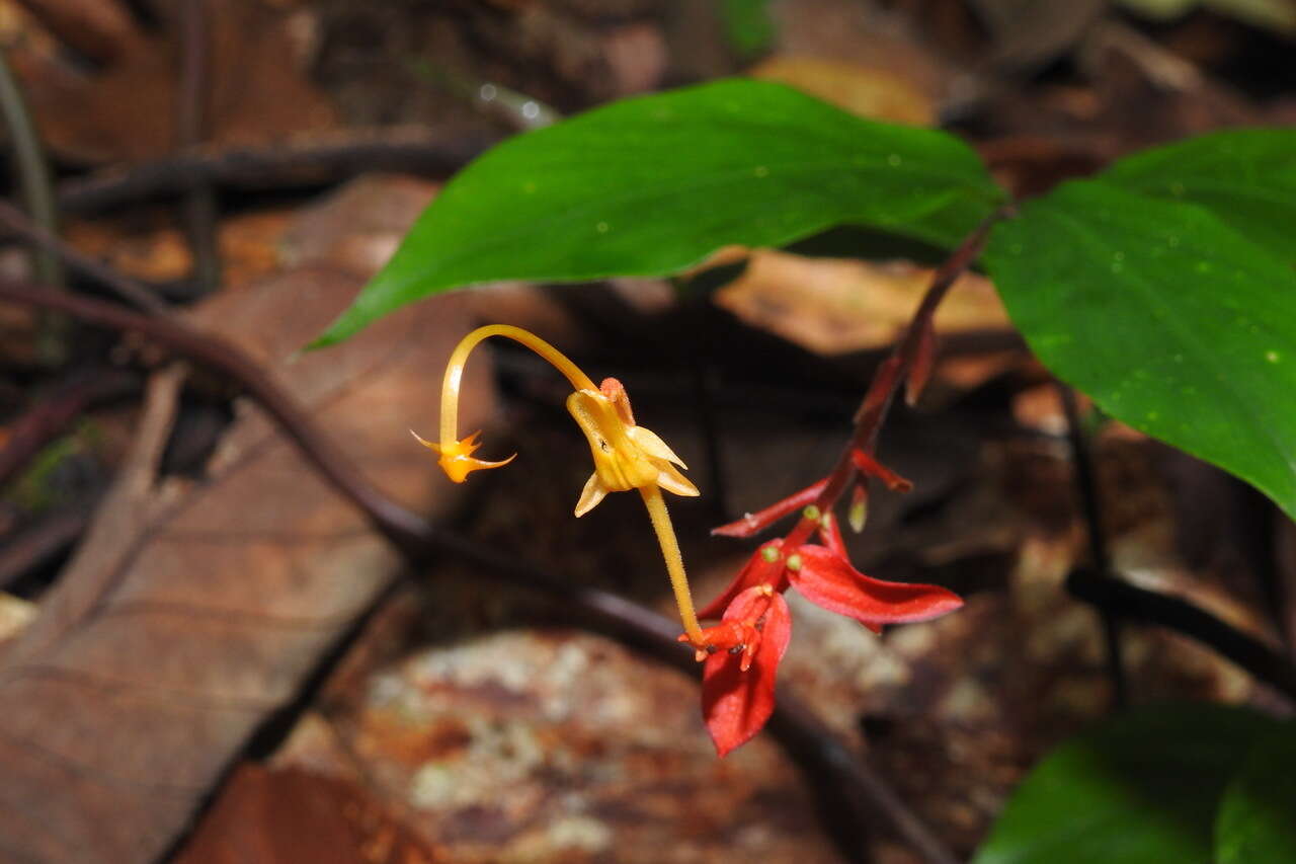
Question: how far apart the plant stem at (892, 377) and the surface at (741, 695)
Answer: The real-world distance between the plant stem at (892, 377) and the surface at (741, 695) is approximately 4 centimeters.

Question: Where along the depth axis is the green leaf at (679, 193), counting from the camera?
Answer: As far as I can tell, the green leaf at (679, 193) is 19 centimeters from the camera.

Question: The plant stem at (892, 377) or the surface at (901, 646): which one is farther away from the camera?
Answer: Comparing the plant stem at (892, 377) with the surface at (901, 646), the object at greater depth is the surface at (901, 646).

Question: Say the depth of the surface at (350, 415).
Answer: The surface at (350, 415) sits 26 centimeters from the camera.

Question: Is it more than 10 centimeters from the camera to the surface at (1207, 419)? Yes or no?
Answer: Yes

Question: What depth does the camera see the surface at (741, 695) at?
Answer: The surface at (741, 695) has a depth from the camera of 16 centimeters.

